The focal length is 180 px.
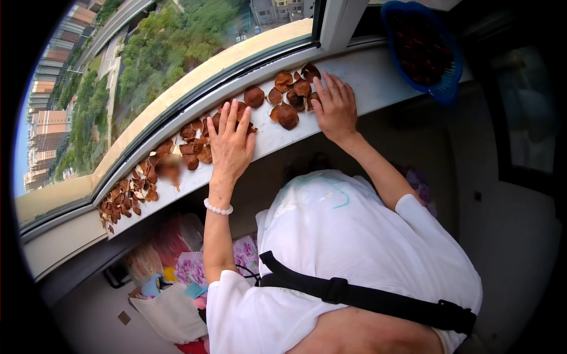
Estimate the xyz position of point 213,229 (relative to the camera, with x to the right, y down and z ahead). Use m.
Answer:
(-0.157, 0.103, 0.327)

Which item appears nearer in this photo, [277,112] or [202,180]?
[277,112]

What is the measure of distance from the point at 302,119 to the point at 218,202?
0.244 m

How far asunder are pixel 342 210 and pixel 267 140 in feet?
0.691

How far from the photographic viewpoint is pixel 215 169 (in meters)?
0.341

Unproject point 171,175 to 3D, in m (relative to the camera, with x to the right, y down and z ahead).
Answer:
(-0.319, -0.006, 0.401)

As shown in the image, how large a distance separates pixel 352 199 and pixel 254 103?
27.4cm

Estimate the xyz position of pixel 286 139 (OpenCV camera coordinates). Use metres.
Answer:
(-0.012, -0.082, 0.377)

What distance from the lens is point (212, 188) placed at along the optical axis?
0.337m

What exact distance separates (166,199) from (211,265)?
0.240 meters

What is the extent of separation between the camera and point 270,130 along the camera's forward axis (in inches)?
14.81

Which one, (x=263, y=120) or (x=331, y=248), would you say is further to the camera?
(x=263, y=120)

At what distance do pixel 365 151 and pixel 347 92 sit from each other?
0.129 m

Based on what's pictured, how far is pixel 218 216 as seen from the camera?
33.1cm

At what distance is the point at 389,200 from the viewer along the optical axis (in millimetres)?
350

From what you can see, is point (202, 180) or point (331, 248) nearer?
point (331, 248)

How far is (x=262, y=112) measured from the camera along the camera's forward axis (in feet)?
1.227

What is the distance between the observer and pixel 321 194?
1.238ft

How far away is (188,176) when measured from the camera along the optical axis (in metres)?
0.402

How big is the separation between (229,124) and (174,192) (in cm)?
25.0

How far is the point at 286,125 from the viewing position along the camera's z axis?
36.8 cm
